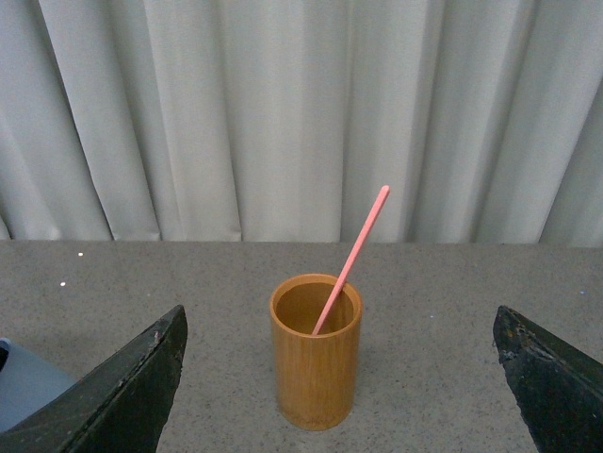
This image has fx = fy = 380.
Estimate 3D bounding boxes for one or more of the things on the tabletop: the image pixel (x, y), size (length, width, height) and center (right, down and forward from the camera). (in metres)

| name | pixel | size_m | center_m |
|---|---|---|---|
| orange-brown cup | [316, 375] | [0.080, 0.077, 0.126] | [0.013, 0.123, 0.355] |

